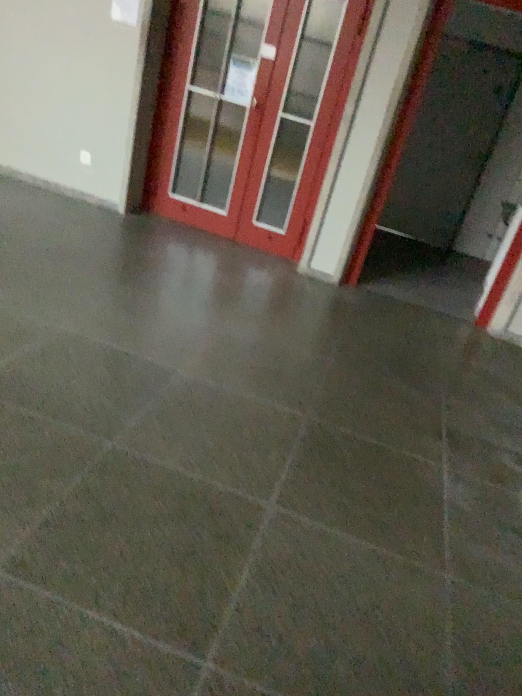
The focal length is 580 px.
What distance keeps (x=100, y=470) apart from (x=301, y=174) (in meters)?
3.19

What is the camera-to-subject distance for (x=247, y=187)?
475 cm

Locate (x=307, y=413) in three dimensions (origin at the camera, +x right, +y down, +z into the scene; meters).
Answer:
(0.23, 0.36, 2.82)

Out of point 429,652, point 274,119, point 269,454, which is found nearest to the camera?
point 429,652

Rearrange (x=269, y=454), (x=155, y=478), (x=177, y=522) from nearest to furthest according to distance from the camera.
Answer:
(x=177, y=522) → (x=155, y=478) → (x=269, y=454)

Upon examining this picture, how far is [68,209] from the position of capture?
181 inches

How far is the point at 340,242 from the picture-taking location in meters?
4.46

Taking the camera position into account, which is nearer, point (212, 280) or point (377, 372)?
point (377, 372)

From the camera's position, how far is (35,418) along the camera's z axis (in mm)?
2305

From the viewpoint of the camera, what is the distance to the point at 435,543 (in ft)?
7.27

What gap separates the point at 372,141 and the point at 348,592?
322cm

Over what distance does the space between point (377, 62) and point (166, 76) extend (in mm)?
1705

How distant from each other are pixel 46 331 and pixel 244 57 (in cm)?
279

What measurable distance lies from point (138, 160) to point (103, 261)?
124 centimetres

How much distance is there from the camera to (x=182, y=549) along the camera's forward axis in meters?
1.90

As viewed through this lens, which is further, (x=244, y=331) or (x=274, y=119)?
(x=274, y=119)

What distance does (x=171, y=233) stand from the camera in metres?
4.76

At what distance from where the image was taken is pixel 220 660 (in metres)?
1.59

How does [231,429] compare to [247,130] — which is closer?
[231,429]

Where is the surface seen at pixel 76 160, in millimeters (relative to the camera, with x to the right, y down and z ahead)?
(-1540, -1507, 4816)

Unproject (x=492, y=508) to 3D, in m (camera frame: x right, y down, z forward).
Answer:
(1.00, 0.73, 2.49)

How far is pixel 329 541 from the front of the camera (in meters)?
2.08

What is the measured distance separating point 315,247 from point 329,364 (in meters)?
1.58
